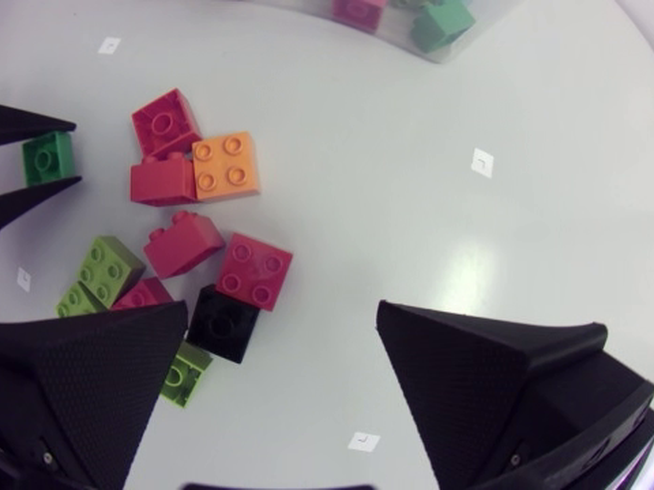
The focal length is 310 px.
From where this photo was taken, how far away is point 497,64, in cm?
Close to 17.7 cm.
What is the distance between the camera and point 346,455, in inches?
Approximately 6.9 in.
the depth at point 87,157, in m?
0.158 m.
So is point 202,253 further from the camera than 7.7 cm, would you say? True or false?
True
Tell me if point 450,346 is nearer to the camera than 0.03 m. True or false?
False
